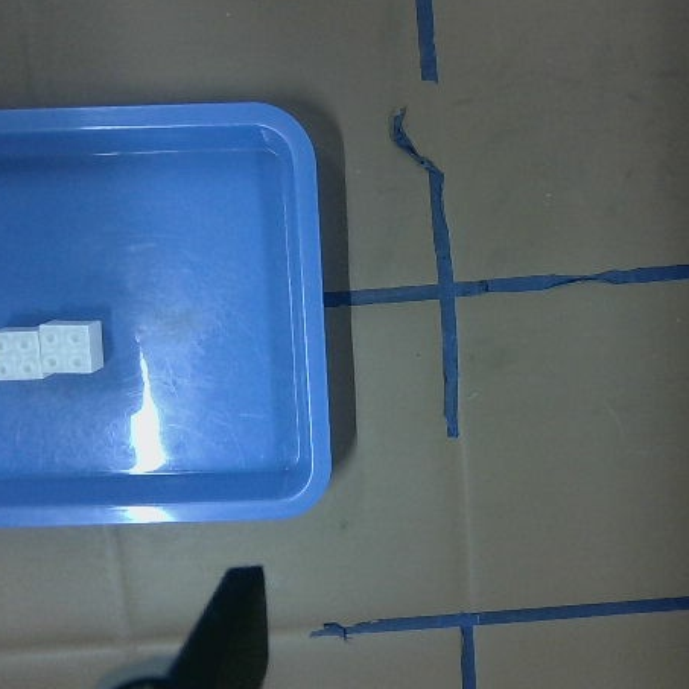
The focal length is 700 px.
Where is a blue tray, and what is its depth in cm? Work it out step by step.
Position in the image: (163, 224)
Edges: (122, 108), (133, 520)
Apparent size = √((133 − 122)² + (520 − 108)²) = 412 px
True size ≈ 26.2 cm
Depth = focal length × true size / apparent size = 700 × 26.2 / 412 = 44.5 cm
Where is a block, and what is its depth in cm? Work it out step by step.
Position in the image: (72, 346)
Edges: (71, 321), (71, 373)
Apparent size = 373 − 321 = 52 px
True size ≈ 3.4 cm
Depth = focal length × true size / apparent size = 700 × 3.4 / 52 = 45.8 cm
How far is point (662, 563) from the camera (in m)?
0.503
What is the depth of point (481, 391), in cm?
48.1
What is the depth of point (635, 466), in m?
0.491
